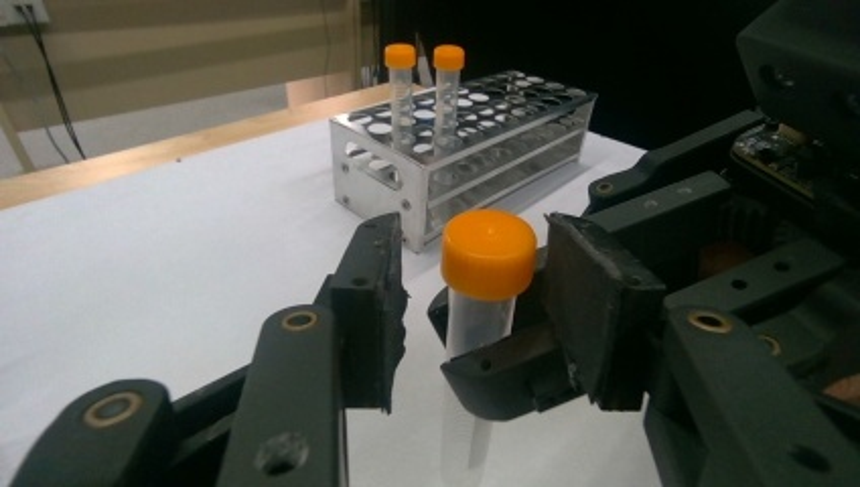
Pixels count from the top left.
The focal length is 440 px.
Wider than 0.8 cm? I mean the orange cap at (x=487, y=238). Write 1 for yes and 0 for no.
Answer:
1
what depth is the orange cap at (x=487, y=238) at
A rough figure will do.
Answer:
approx. 10 cm
